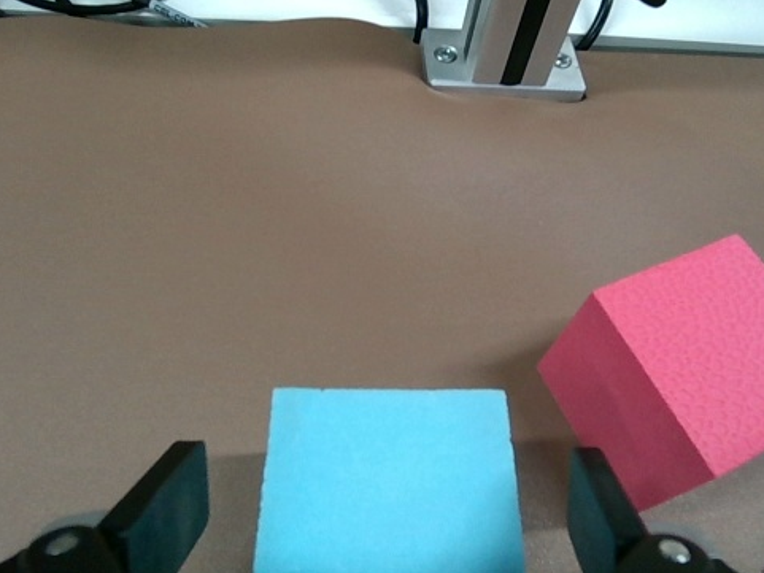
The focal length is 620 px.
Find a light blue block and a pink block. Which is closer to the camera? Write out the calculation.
Light blue block: at (393, 523), depth ≈ 14.1 cm
Pink block: at (688, 365), depth ≈ 17.4 cm
Compare the depths: 14.1 < 17.4
Answer: light blue block
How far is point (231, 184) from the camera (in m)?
0.256
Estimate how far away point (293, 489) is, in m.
0.142
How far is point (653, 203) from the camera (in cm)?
28.3
